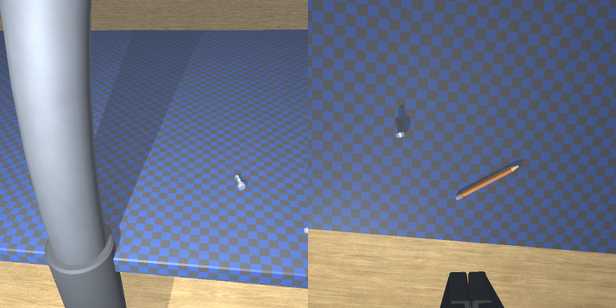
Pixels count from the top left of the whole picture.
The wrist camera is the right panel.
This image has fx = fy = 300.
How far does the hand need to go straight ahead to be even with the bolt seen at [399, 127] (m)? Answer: 0.272 m
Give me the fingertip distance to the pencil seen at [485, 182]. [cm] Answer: 28.0 cm
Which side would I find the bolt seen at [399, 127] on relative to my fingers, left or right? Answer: left
